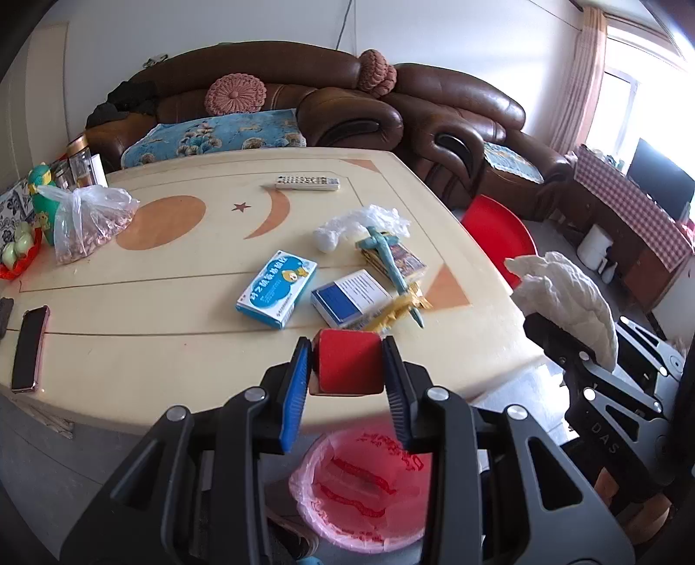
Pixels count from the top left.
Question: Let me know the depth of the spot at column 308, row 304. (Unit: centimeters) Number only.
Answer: 34

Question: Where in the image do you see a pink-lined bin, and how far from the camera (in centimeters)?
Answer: column 361, row 487, 52 centimeters

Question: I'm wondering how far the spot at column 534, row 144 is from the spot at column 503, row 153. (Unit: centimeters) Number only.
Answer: 52

